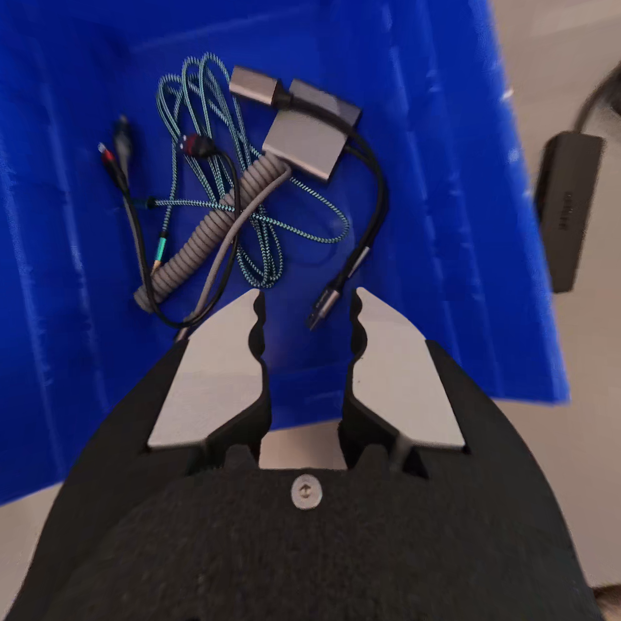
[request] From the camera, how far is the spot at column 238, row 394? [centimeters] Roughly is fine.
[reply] roughly 7 cm
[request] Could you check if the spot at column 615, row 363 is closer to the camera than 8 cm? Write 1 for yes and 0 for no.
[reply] 0
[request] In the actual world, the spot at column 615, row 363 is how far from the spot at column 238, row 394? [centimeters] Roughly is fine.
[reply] roughly 27 cm
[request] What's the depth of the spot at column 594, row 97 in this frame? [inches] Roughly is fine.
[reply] roughly 7 in
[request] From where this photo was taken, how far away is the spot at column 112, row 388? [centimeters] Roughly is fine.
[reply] roughly 15 cm
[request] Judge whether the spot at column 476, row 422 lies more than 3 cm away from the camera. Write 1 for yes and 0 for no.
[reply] 1
